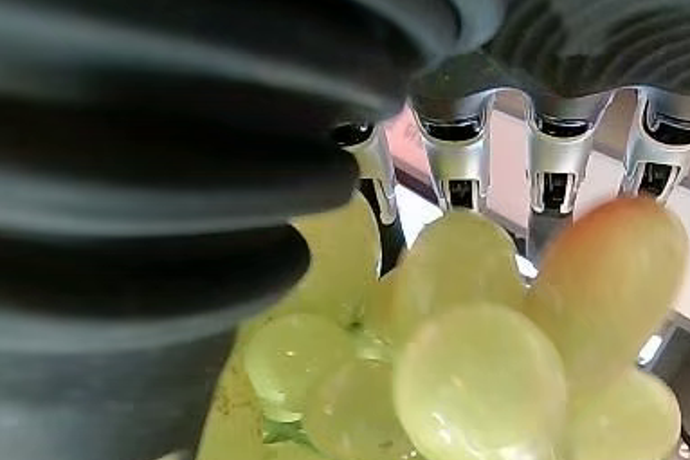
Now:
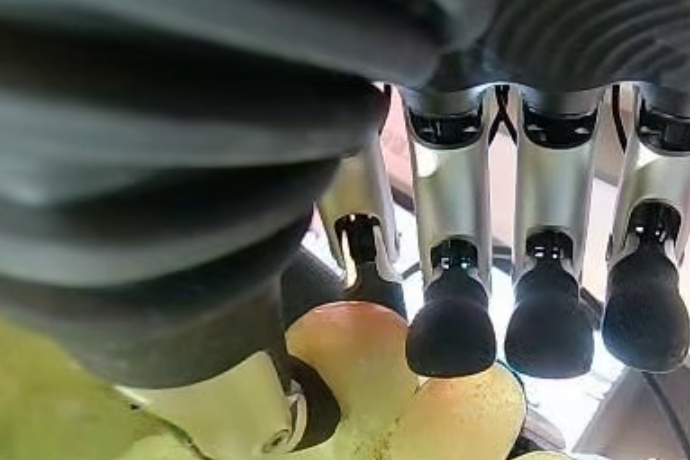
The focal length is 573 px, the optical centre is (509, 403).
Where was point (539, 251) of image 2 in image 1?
moved
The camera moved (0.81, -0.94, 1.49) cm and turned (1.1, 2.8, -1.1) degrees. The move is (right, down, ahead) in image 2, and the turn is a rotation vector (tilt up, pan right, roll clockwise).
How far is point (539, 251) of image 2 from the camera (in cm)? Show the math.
Same point in image 1: it moved, so can't triangulate
Estimated depth ~ 12.8 cm
